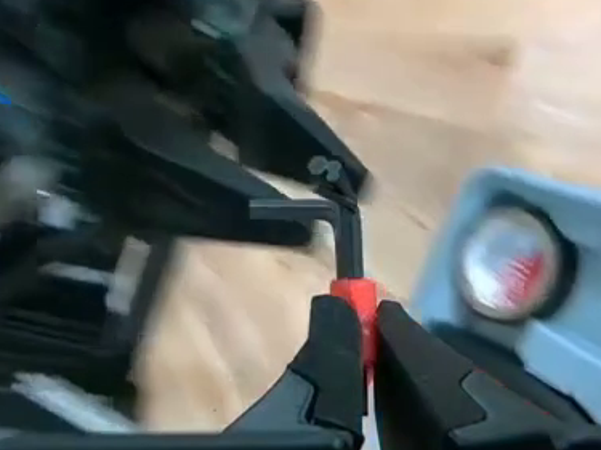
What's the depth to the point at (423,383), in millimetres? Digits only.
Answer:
69
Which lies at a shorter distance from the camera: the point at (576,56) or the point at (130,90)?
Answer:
point at (130,90)
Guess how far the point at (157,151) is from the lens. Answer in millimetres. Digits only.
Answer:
163
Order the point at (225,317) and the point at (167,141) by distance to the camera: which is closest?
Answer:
point at (167,141)
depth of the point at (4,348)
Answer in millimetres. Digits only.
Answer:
530
